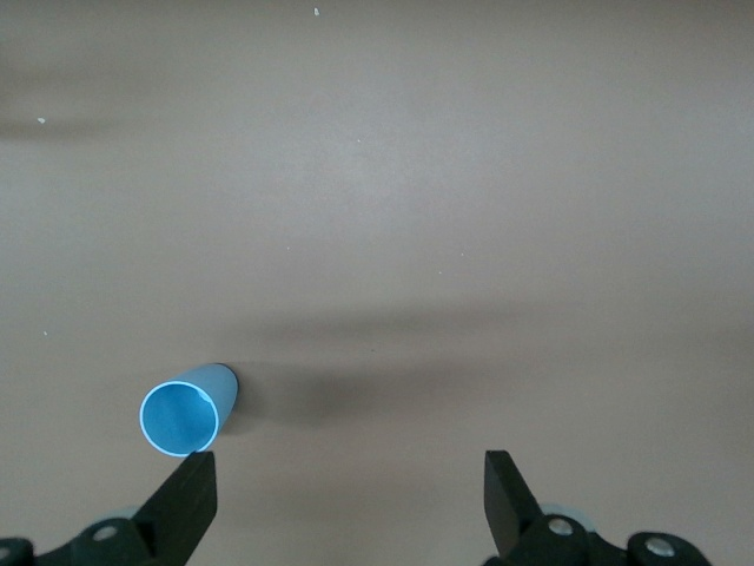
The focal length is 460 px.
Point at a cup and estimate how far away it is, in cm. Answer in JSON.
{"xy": [184, 413], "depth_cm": 51.6}
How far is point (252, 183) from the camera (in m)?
0.52
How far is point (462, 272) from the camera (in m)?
0.54
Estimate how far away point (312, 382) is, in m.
0.56
